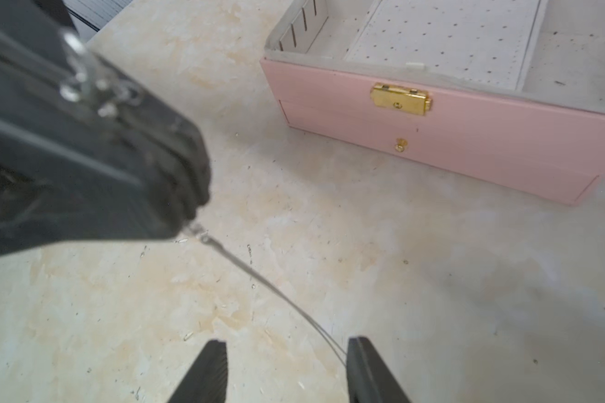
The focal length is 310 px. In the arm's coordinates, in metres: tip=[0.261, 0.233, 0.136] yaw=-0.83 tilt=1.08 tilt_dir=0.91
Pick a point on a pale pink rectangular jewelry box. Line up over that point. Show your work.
Pale pink rectangular jewelry box: at (516, 142)
Going straight down, the gripper lands at: (345, 365)
Error right in the picture ~ 0.115 m
Error up in the picture ~ 0.097 m
Picture right, in the arm's axes = (cos(yaw), sin(yaw)) = (cos(-0.83), sin(-0.83)) = (0.675, -0.738)
Picture up, in the arm's axes = (-sin(yaw), cos(yaw)) = (0.738, 0.675)
Move = error right * picture right + error up * picture up = 0.115 * (0.675, -0.738) + 0.097 * (0.738, 0.675) = (0.149, -0.019) m
New position = tip + move = (0.261, 0.233) + (0.149, -0.019) = (0.410, 0.214) m
Distance to move = sqrt(0.149**2 + (-0.019)**2) = 0.150 m
Lined up before moving (within 0.02 m)? 0.150 >= 0.02, so no
